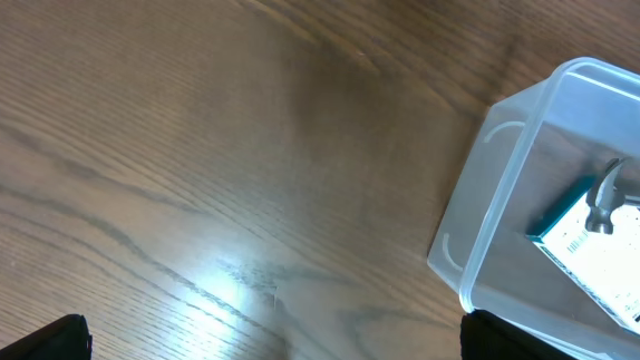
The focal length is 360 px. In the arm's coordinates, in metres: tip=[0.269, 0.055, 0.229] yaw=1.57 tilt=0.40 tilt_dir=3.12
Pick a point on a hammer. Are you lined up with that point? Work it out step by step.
Hammer: pixel (608, 198)
Spot straight below the gripper: (283, 223)
Offset right in the picture ≈ 0.271 m
Offset up in the picture ≈ 0.028 m
Picture right, in the arm's axes = (cos(yaw), sin(yaw)) = (cos(1.57), sin(1.57)) = (0.001, 1.000)
Picture up, in the arm's axes = (-sin(yaw), cos(yaw)) = (-1.000, 0.001)
Move = offset right * picture right + offset up * picture up = 0.271 * (0.001, 1.000) + 0.028 * (-1.000, 0.001) = (-0.028, 0.271) m
New position = tip + move = (0.269, 0.055) + (-0.028, 0.271) = (0.241, 0.326) m
Length of the move = sqrt((-0.028)^2 + 0.271^2) = 0.272 m
Lined up (within 0.02 m)? 0.272 >= 0.02, so no
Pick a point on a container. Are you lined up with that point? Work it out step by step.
Container: pixel (560, 127)
Spot straight below the gripper: (283, 223)
Offset right in the picture ≈ 0.250 m
Offset up in the picture ≈ 0.092 m
Picture right, in the arm's axes = (cos(yaw), sin(yaw)) = (cos(1.57), sin(1.57)) = (0.001, 1.000)
Picture up, in the arm's axes = (-sin(yaw), cos(yaw)) = (-1.000, 0.001)
Move = offset right * picture right + offset up * picture up = 0.250 * (0.001, 1.000) + 0.092 * (-1.000, 0.001) = (-0.092, 0.250) m
New position = tip + move = (0.269, 0.055) + (-0.092, 0.250) = (0.177, 0.305) m
Length of the move = sqrt((-0.092)^2 + 0.250^2) = 0.266 m
Lined up (within 0.02 m)? 0.266 >= 0.02, so no
